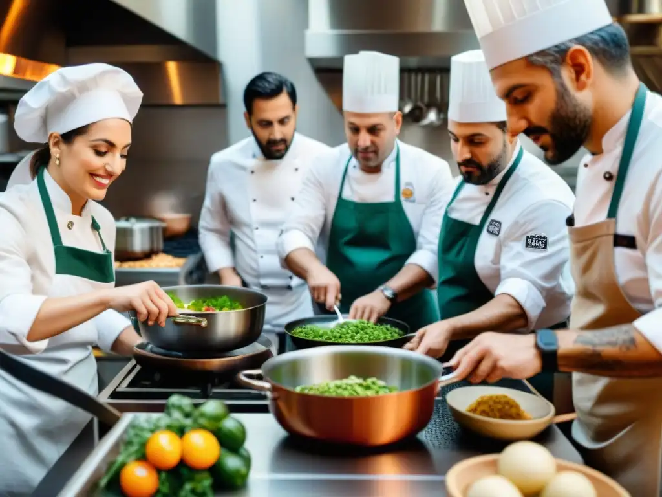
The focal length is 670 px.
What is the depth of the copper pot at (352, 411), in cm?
117.4
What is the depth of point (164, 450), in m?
1.026
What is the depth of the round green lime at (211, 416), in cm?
110.3
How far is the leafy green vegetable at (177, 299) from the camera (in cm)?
177.4
